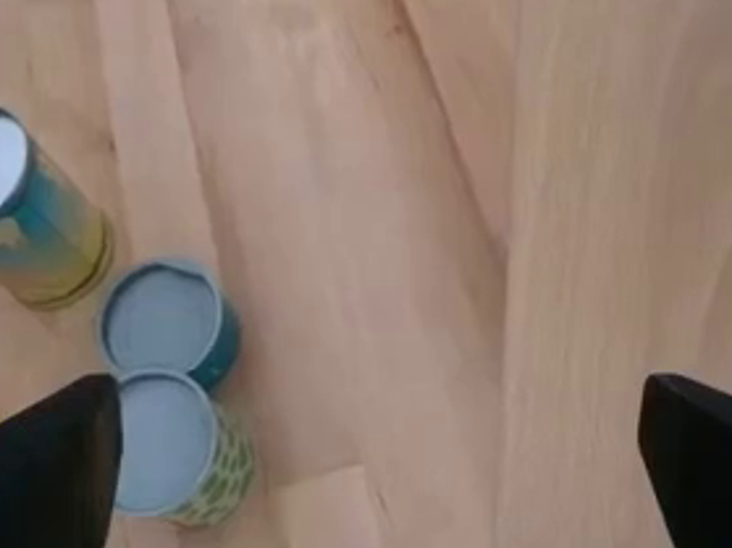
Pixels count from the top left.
What depth does the camera see point (547, 509) at (mm)? No need to be exact. Return JSON.

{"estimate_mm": 238}

How far from the camera would you say point (612, 192) is (mm)? No need to be exact. Return JSON.

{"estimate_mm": 272}

Point (402, 148) is how far from the camera (mm)? No need to be exact. Return JSON.

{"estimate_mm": 456}

What's the as-the-crow-flies distance from point (258, 297) to point (402, 402) (mm)? No need to be exact. Return JSON.

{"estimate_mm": 93}

Which has the lower depth value, point (258, 297) or point (74, 87)? Return JSON.

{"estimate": "point (258, 297)"}

Can you tell how far point (402, 402) is from the camera (mm)? No need to be exact. Return JSON.

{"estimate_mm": 402}

I want to know how far point (137, 329) is from the camera. (Unit: mm) No need to be exact. Return JSON.

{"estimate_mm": 411}

Roughly how far is point (612, 192) from point (137, 329) in the actual scene (mm)? No need to be exact. Return JSON.

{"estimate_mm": 240}

